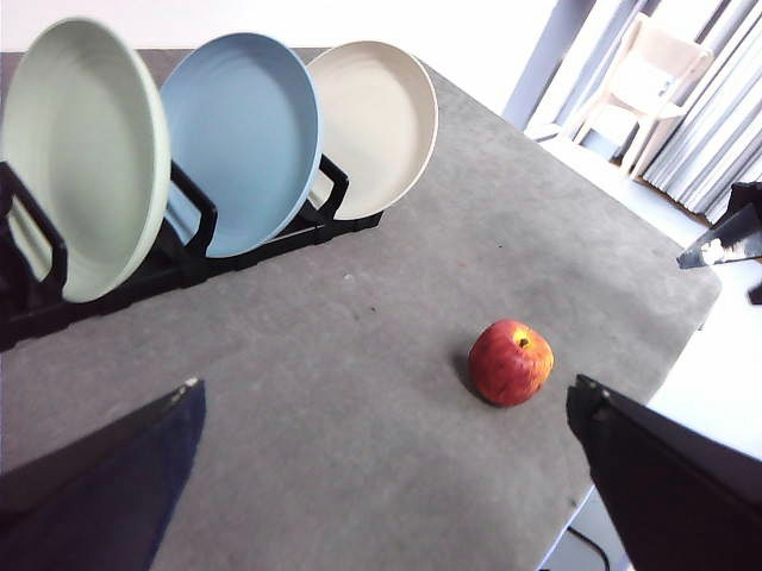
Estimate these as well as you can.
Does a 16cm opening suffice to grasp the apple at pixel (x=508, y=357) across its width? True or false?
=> True.
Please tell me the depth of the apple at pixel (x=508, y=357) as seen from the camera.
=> Approximately 46.7cm.
